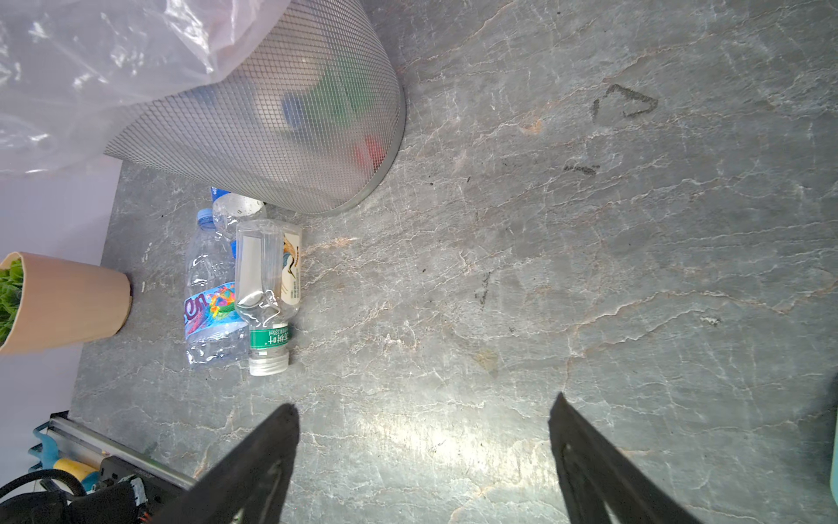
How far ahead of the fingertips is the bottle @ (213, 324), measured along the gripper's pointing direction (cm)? About 21.6 cm.
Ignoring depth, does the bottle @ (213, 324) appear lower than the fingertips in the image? No.
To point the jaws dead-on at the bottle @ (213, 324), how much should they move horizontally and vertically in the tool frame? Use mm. Left 245 mm, down 140 mm.
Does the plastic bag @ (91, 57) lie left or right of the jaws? Left.
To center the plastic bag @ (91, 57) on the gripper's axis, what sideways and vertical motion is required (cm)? Left 13.1 cm, up 10.0 cm.
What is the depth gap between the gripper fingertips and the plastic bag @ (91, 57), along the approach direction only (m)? About 0.078 m.
